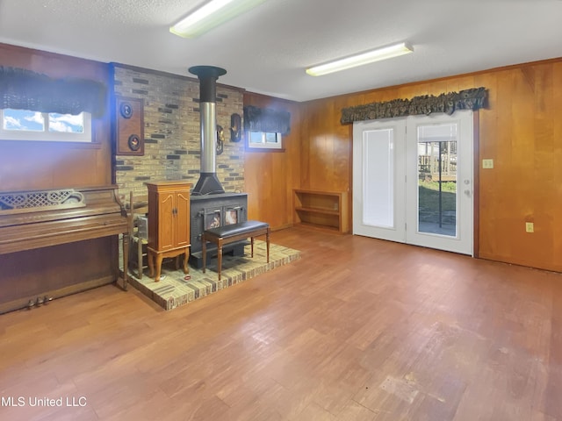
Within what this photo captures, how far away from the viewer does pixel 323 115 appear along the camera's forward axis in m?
6.06

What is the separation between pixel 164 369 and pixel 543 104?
467 centimetres

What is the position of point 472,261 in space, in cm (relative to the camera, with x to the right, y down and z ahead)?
(246, 66, 426)

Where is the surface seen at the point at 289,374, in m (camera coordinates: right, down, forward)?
(0.05, 1.00, 2.03)

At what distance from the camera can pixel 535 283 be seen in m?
3.49

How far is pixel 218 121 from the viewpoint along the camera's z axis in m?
4.88

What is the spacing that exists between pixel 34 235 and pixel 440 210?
4796 mm

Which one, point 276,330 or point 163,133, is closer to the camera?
point 276,330

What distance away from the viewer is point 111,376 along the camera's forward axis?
6.60 feet

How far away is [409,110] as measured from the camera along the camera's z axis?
481 cm

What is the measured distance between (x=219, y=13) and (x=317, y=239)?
148 inches

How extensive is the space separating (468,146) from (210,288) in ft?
12.3

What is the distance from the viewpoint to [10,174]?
3146mm

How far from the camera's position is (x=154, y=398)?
71.8 inches

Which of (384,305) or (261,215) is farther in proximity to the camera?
(261,215)

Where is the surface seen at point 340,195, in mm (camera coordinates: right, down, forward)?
(1035, -268, 5793)

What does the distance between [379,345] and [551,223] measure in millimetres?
2998

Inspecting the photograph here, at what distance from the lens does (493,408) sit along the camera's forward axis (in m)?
1.73

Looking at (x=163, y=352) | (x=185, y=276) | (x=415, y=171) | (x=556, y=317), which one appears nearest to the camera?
(x=163, y=352)

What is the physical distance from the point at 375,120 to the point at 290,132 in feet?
5.38

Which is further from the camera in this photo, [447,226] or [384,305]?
[447,226]

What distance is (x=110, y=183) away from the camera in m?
3.79

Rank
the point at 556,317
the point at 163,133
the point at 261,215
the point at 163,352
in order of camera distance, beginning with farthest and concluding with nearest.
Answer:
the point at 261,215, the point at 163,133, the point at 556,317, the point at 163,352
